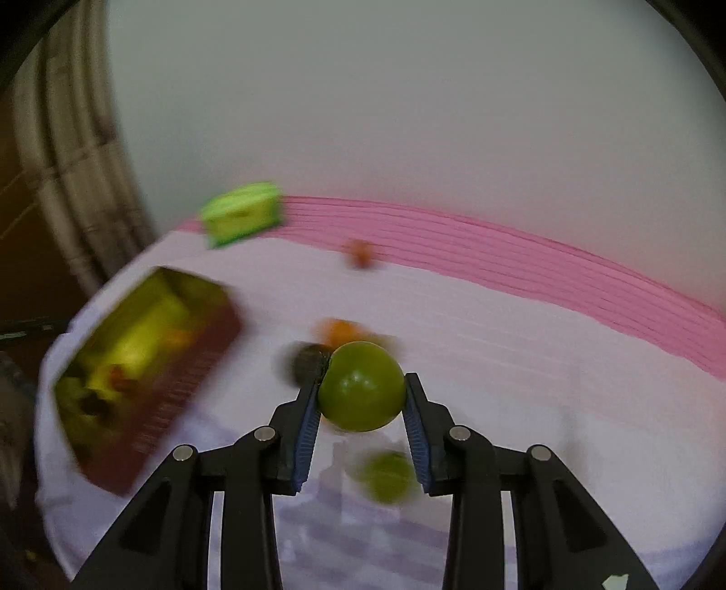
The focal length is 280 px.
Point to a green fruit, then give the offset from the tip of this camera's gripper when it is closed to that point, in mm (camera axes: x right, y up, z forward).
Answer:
[362, 393], offset (-1, 5, -28)

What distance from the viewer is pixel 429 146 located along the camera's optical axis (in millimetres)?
355

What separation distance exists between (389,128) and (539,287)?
30.9 centimetres

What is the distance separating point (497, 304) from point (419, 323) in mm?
90

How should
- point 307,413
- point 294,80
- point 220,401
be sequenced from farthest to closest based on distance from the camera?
1. point 294,80
2. point 220,401
3. point 307,413

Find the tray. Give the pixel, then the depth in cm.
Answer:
(191, 368), 21.0 cm

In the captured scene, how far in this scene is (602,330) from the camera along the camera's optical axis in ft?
0.73

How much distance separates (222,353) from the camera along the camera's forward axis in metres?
0.24

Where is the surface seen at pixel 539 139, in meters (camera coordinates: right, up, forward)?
(0.237, 0.226, 0.267)

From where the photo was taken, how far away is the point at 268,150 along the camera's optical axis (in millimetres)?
478

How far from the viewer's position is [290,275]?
0.33m

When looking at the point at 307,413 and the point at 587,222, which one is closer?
the point at 307,413

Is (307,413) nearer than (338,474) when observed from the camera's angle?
Yes

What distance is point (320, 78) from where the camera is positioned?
336mm

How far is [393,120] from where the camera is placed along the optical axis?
1.142 feet

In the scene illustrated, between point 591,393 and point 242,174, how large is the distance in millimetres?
711

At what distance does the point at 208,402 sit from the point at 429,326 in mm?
213

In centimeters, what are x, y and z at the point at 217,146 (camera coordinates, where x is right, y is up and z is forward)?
(-34.0, 38.4, 51.9)

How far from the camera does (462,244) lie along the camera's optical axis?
0.35m
